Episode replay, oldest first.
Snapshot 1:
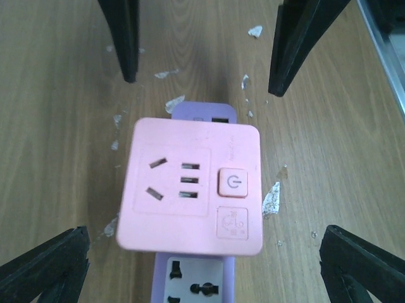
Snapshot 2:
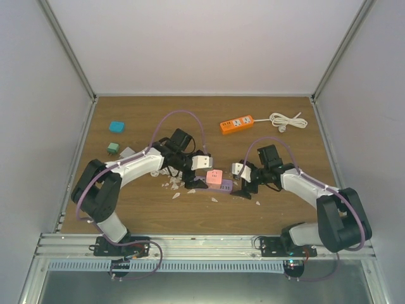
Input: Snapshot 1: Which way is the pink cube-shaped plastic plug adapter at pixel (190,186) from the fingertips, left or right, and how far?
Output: left: 0.006 m
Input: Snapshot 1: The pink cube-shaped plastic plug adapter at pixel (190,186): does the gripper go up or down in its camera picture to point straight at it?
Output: up
